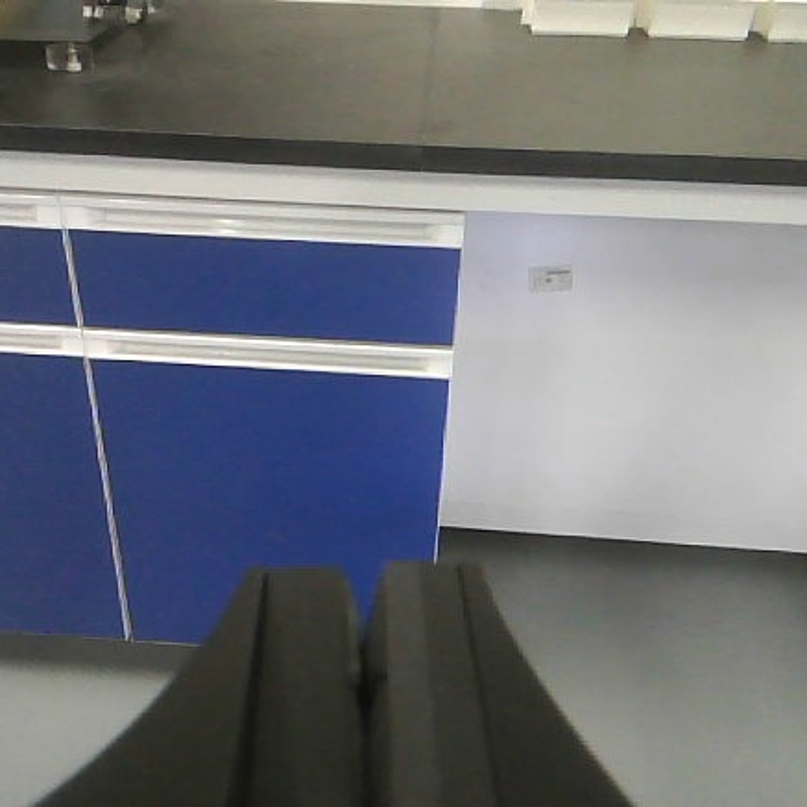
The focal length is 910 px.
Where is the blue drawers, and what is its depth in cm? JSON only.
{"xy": [252, 285], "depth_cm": 91.7}
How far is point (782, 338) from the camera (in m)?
1.246
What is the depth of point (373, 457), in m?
1.011
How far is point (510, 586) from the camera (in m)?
1.344
